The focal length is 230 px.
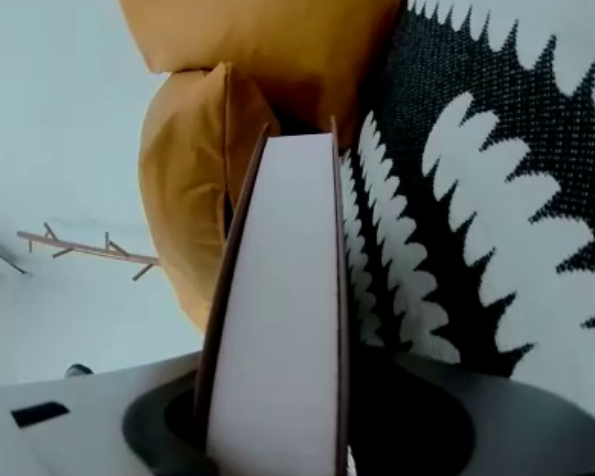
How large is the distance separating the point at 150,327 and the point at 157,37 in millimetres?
1319

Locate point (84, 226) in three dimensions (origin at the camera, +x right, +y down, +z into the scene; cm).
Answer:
(-102.5, -4.4, 88.7)

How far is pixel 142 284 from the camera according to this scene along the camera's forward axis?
3.499 feet

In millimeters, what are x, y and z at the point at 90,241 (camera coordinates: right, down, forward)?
(-1077, 31, 977)

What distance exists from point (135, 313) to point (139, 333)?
0.398ft

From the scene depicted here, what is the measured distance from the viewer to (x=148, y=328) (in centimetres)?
109.8

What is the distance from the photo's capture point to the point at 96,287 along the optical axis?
1056 millimetres

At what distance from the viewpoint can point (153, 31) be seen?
0.589 ft

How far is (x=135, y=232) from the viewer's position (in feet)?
3.100

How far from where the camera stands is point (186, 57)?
187mm

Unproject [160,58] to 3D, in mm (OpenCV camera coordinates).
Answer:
(-169, -218, 215)

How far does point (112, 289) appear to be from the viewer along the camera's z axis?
1.064m

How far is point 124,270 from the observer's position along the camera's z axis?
105.5cm

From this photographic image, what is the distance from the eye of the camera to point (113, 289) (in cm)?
106.4
